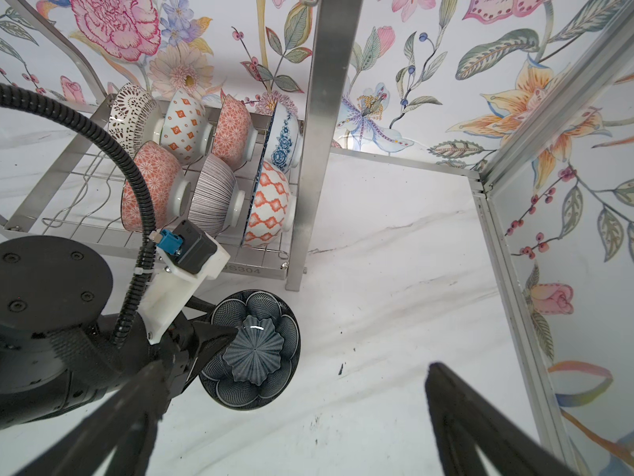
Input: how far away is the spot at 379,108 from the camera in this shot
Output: Roughly 52.4 cm.
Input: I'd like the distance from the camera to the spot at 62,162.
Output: Roughly 36.6 cm.
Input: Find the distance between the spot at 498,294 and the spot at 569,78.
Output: Roughly 32.5 cm.
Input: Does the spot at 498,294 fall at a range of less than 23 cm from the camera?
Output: No.
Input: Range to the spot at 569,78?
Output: Roughly 42.9 cm.
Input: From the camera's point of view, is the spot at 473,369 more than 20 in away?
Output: No.
